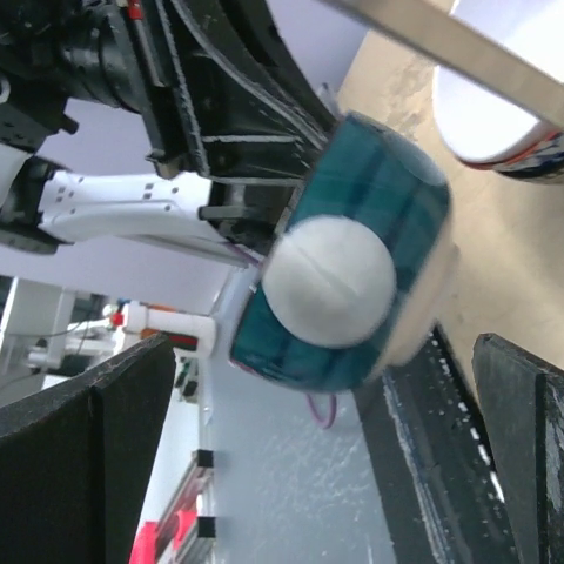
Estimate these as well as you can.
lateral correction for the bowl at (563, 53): Right.
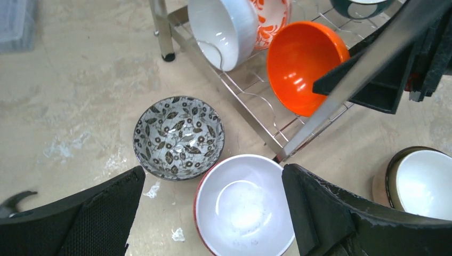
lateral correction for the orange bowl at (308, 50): Right.
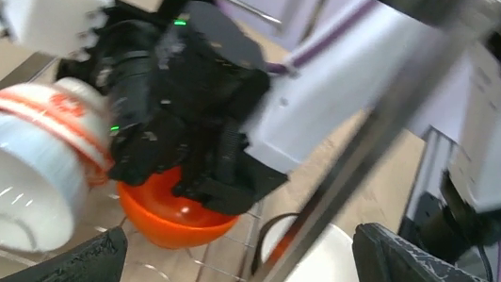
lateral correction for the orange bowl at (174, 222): Left.
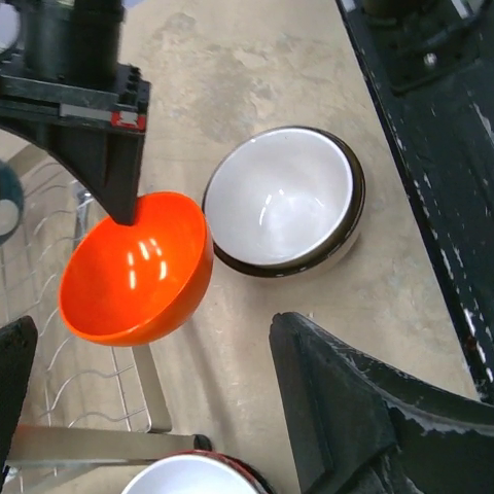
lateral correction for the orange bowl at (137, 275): Left.
